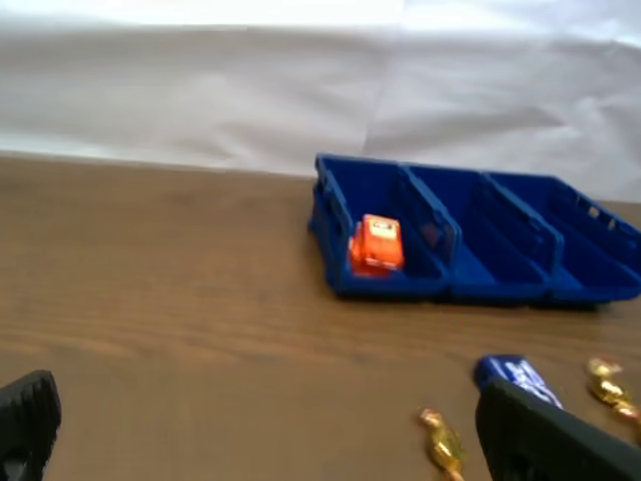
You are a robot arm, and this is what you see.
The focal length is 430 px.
I need to know whether the orange candy is less than 20cm from the hand's fingertips. Return a boolean.
Answer: False
